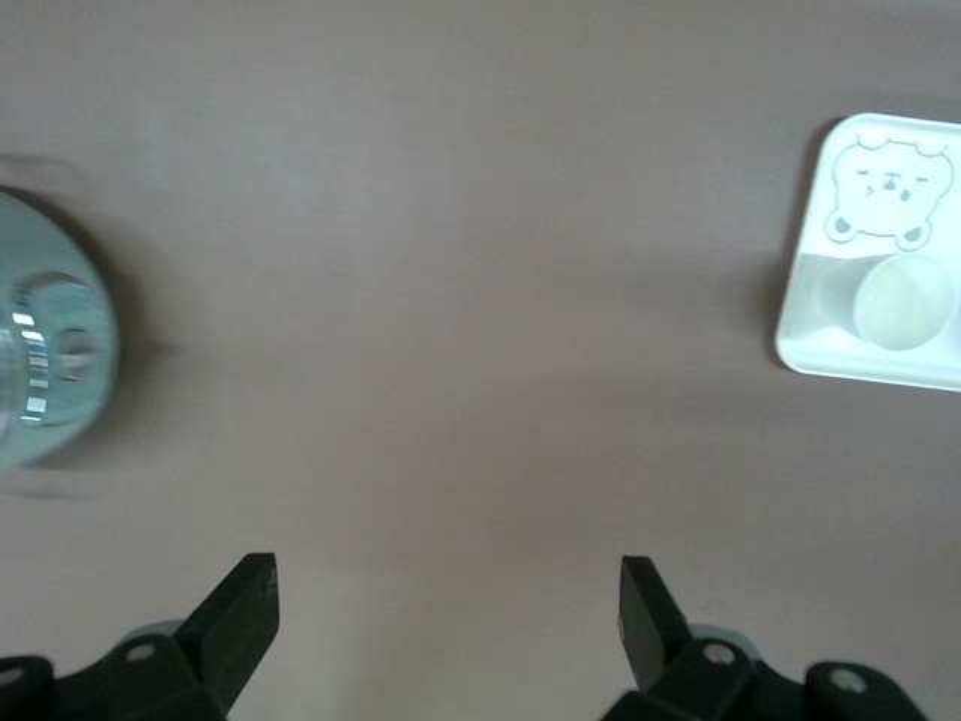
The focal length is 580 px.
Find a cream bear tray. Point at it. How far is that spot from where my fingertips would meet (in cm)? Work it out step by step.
Where the fingertips would meet: at (448, 587), depth ≈ 16.4 cm
Cream bear tray: at (868, 314), depth ≈ 44.1 cm
Forward = object depth − fingertip depth = 44.1 − 16.4 = 27.7 cm
Right of the fingertips ≈ 30.3 cm
Down from the fingertips ≈ -10.2 cm
Straight-line distance = √(forward² + right² + down²) = √(27.7² + 30.3² + (-10.2)²) = 42.3 cm
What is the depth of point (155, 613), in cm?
60.6
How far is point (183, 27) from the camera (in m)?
0.48
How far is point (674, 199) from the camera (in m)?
0.50
